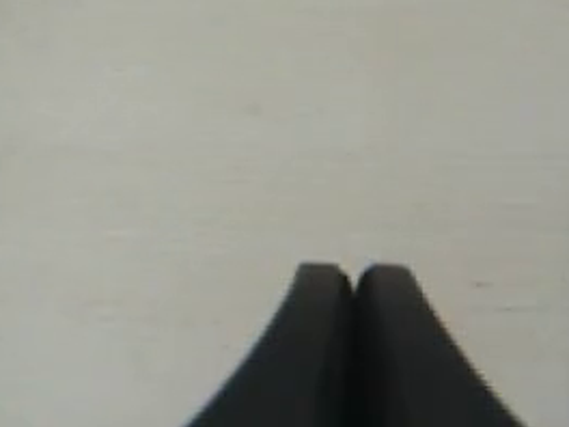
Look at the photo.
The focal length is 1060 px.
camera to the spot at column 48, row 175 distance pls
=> 30.2 cm
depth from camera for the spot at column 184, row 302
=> 30.0 cm
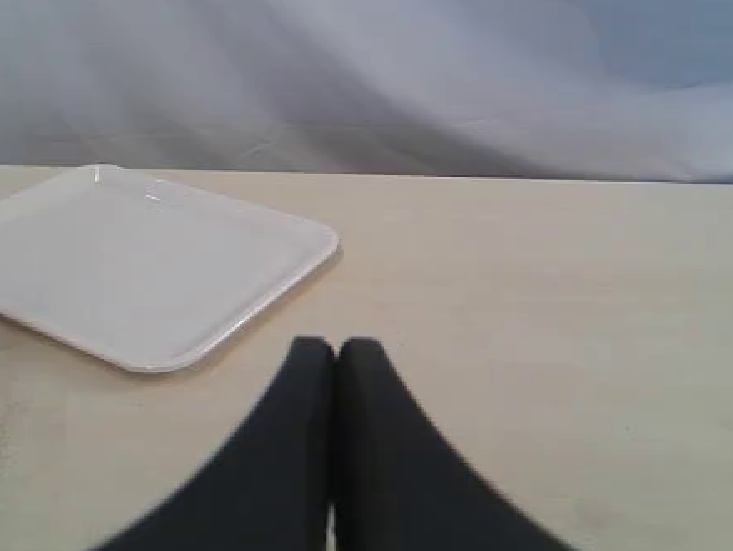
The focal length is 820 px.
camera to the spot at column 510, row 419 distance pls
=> 45.2 cm
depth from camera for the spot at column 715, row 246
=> 62.0 cm
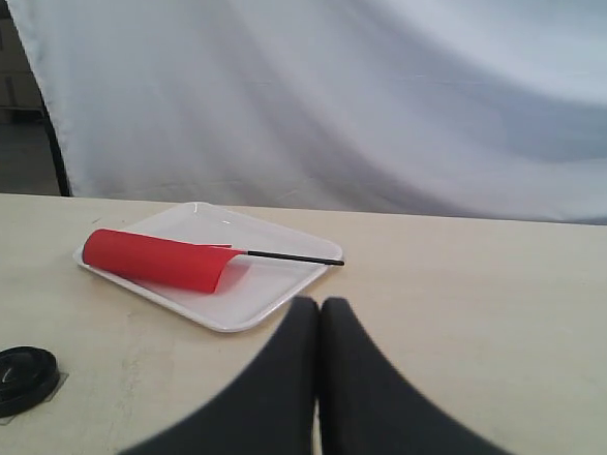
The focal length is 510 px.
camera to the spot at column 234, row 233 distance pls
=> 66.0 cm
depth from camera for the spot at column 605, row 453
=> 36.0 cm
